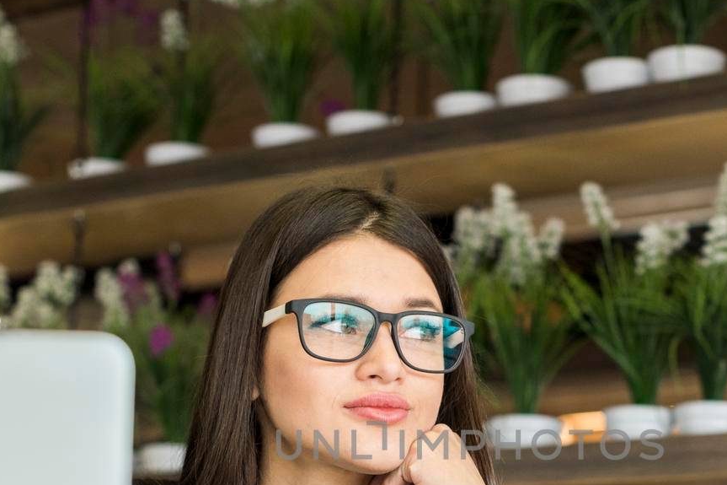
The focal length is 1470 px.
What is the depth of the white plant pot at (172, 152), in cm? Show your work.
Opposite edges: (143, 156), (206, 147)
Real size ≈ 15.9 cm
Size in the image = √((206 − 143)² + (156 − 147)²) = 64 px
Distance = focal length × real size ÷ size in the image = 1470 × 15.9 ÷ 64 = 365.2 cm
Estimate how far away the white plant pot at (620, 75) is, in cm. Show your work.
Opposite edges: (582, 78), (648, 68)
Real size ≈ 13.9 cm
Size in the image = √((648 − 582)² + (78 − 68)²) = 67 px
Distance = focal length × real size ÷ size in the image = 1470 × 13.9 ÷ 67 = 305.0 cm
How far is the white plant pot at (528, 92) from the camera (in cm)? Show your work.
Opposite edges: (495, 93), (568, 83)
Real size ≈ 16.1 cm
Size in the image = √((568 − 495)² + (93 − 83)²) = 74 px
Distance = focal length × real size ÷ size in the image = 1470 × 16.1 ÷ 74 = 319.8 cm
